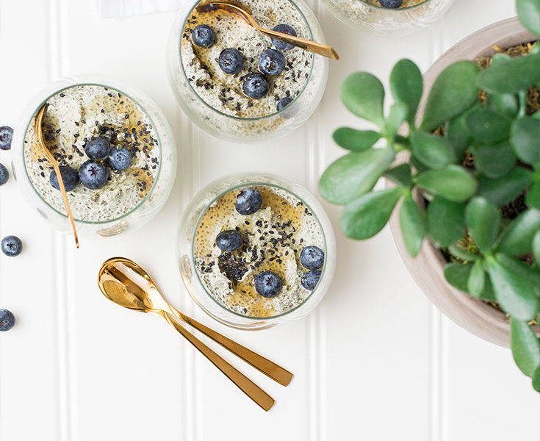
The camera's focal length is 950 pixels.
> What's the distance from my viewpoint to the glass jar at pixel <159, 175>?
a) 563 millimeters
b) 1047 millimeters
c) 303 millimeters
a) 563 millimeters
> Judge whether the gold spoon handle at pixel <239, 350> lies more than 240 millimeters away from the camera.
a) Yes
b) No
a) Yes
> The gold spoon at pixel <150, 300> is how far from the camera?
a) 1016 millimeters
b) 1704 millimeters
c) 606 millimeters
c) 606 millimeters
> What distance separates the gold spoon handle at pixel <239, 350> from the glass jar with chia pudding at pixel <95, 156>?
a) 281 millimeters
b) 152 millimeters
b) 152 millimeters
> Need depth of the glass jar with chia pudding at pixel <95, 156> from the camera.
a) 130 millimeters
b) 1149 millimeters
c) 268 millimeters
d) 555 millimeters
d) 555 millimeters
> how far apart the glass jar at pixel <159, 175> and the gold spoon at pixel <150, 300>
a) 26 millimeters
b) 89 millimeters
c) 14 millimeters
d) 48 millimeters
b) 89 millimeters
> distance camera the spot at <134, 71>
a) 600 millimeters
b) 231 millimeters
c) 372 millimeters
a) 600 millimeters
> Compare the depth of the spot at <346, 256> and the spot at <439, 187>; which is closer to the camera?
a) the spot at <346, 256>
b) the spot at <439, 187>
b) the spot at <439, 187>
